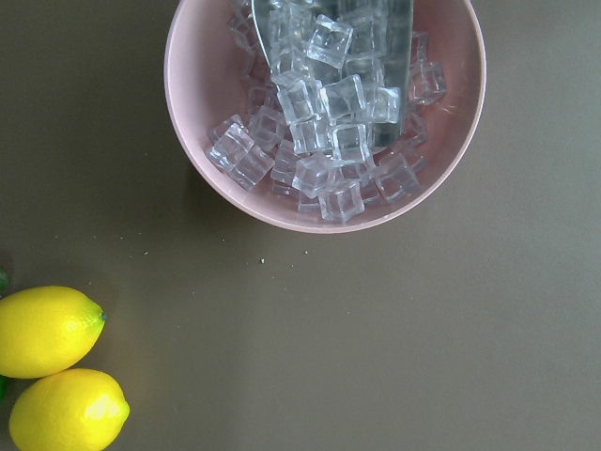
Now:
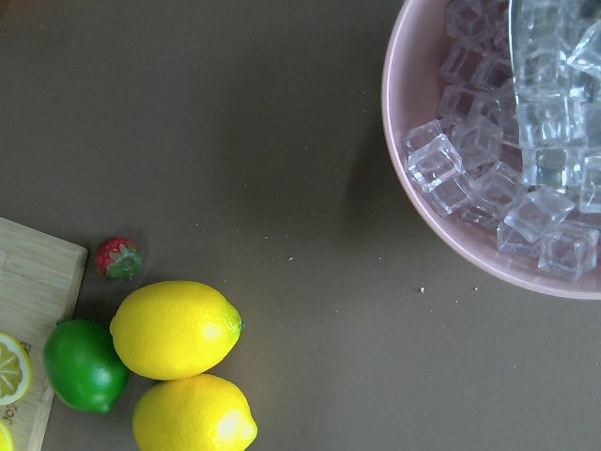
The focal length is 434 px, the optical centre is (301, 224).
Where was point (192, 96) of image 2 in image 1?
[37, 121]
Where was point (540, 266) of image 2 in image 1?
[323, 217]
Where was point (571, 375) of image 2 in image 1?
[392, 311]
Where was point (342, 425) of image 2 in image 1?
[213, 393]
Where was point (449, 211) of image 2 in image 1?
[254, 187]
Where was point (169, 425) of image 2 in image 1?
[39, 415]
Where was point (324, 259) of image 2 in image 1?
[175, 248]
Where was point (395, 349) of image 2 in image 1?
[248, 317]
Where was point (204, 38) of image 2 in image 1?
[42, 70]
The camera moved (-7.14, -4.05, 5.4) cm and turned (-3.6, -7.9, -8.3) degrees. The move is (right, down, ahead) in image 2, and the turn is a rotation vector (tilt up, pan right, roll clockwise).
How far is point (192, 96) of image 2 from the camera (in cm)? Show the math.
Same point in image 1: (37, 121)
Lens distortion: small
Without the rotation = (37, 121) rotated by (3.6, 7.9, 8.3) degrees = (127, 68)
Disparity in x = 127 - 192 = -65 px
Pixels from centre = 127 - 301 = -174 px
Depth = (focal length × move right - pixels from centre × move ahead) / disparity = (434 × (-7.14) - (-174) × 5.4) / (-65) = (-3098.76 - (-939.6)) / (-65) = -2159.16 / (-65) = 33.2 cm
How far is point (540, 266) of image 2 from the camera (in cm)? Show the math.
Same point in image 1: (323, 217)
Lens distortion: small
Without the rotation = (323, 217) rotated by (3.6, 7.9, 8.3) degrees = (387, 197)
Disparity in x = 387 - 540 = -153 px
Pixels from centre = 387 - 301 = 86 px
Depth = (focal length × move right - pixels from centre × move ahead) / disparity = (434 × (-7.14) - 86 × 5.4) / (-153) = (-3098.76 - 464.4) / (-153) = -3563.16 / (-153) = 23.3 cm
